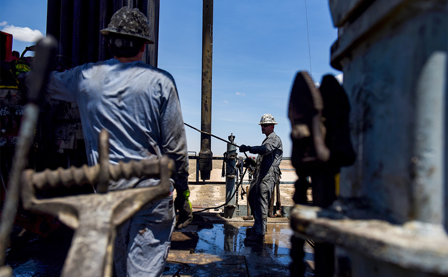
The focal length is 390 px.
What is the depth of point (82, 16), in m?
3.87
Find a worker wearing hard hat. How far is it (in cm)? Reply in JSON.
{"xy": [263, 177], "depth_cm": 491.6}
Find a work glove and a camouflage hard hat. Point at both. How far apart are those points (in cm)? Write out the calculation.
Work glove: at (183, 209), depth ≈ 264.4 cm
Camouflage hard hat: at (129, 24), depth ≈ 244.5 cm
Difference in the image plane ≈ 123.7 cm
Depth difference = 264.4 - 244.5 = 19.9 cm
Distance = √(difference in the image plane² + depth difference²) = √(123.7² + 19.9²) = 125.3 cm
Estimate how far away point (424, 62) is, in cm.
156.1
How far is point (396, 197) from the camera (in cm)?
163.8
